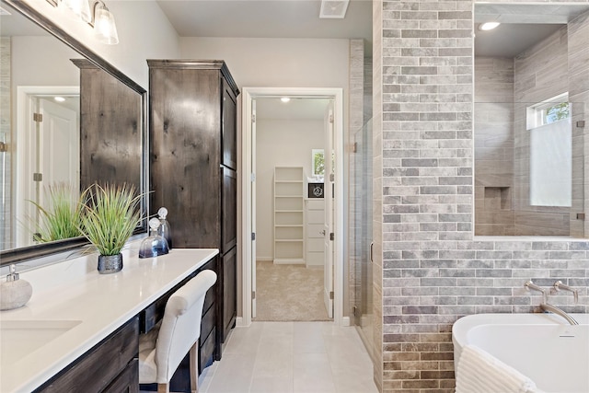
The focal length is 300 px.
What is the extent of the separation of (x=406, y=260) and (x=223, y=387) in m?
1.48

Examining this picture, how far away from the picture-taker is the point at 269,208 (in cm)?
574

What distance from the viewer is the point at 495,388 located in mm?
1152

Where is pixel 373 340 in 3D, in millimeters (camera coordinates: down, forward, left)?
(1030, 2131, -561)

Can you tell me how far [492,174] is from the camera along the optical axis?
205cm

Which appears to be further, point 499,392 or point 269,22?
point 269,22

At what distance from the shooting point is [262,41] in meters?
3.00

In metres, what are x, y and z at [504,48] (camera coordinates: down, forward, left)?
(-1.35, 2.73, -1.92)

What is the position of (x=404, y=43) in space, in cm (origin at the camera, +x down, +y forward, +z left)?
(-95, 185, -68)

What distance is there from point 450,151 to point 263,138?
13.9 feet

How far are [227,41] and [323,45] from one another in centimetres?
96

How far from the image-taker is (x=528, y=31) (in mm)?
2498

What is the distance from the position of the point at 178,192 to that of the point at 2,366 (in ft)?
5.21

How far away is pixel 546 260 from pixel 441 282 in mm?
663

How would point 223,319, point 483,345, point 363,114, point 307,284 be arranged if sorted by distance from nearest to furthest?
1. point 483,345
2. point 223,319
3. point 363,114
4. point 307,284

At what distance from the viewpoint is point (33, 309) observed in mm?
1112

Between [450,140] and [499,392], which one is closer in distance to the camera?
[499,392]

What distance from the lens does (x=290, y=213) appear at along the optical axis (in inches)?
226

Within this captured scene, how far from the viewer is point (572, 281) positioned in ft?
6.05

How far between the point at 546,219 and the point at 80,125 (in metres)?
2.94

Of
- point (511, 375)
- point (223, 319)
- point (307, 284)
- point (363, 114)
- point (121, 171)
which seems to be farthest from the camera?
point (307, 284)

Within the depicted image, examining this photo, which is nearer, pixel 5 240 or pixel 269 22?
pixel 5 240

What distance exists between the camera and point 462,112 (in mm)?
1852
